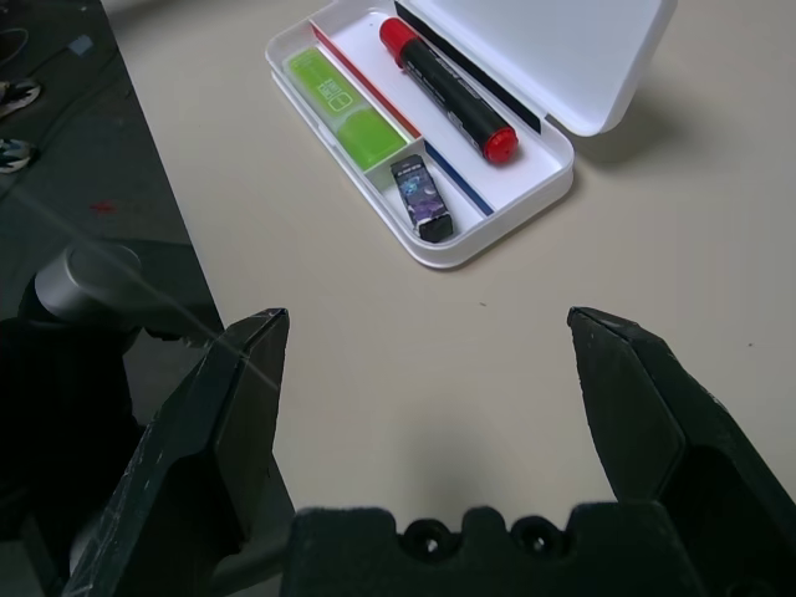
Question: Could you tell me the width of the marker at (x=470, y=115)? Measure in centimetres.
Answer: 1.6 cm

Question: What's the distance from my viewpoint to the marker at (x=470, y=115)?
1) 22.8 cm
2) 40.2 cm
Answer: 1

